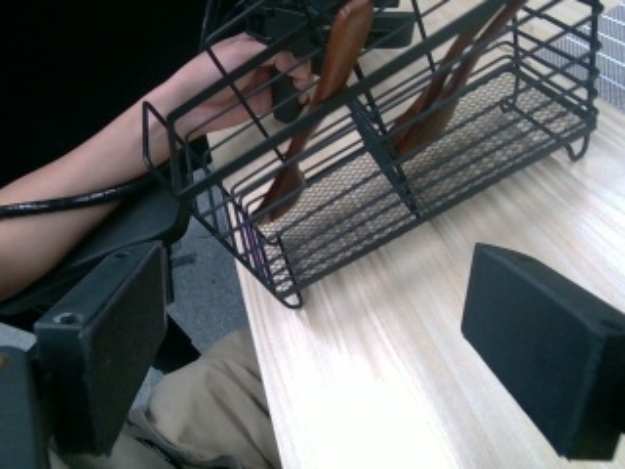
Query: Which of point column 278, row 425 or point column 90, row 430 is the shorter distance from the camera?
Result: Point column 90, row 430 sits closer.
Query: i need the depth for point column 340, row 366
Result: Point column 340, row 366 sits about 0.252 metres away.
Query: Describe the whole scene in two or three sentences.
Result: A black metal basket holding brown wooden utensils sits at the edge of a pale wood-grain table. Two dark gripper jaws show at the lower left and right of the view. A person's bare arm reaches in from the left, and someone's khaki trousers can be seen below the table edge.
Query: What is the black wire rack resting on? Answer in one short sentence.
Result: The black wire rack is on the light-coloured table.
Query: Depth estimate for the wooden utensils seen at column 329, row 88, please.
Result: 0.175 metres.
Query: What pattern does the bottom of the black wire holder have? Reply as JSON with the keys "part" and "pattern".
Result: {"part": "bottom of the black wire holder", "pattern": "mesh"}
